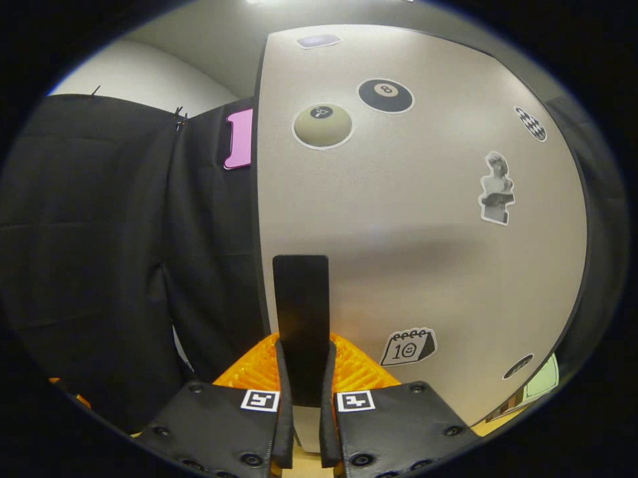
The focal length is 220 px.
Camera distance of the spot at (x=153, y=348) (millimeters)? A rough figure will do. 633 mm from the camera.
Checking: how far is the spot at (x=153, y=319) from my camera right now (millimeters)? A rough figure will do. Maybe 649 mm.
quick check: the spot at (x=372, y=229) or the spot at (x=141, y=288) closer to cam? Going with the spot at (x=372, y=229).
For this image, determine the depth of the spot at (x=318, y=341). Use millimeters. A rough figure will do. About 115 mm.
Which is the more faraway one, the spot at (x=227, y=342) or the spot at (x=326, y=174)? The spot at (x=227, y=342) is further away.
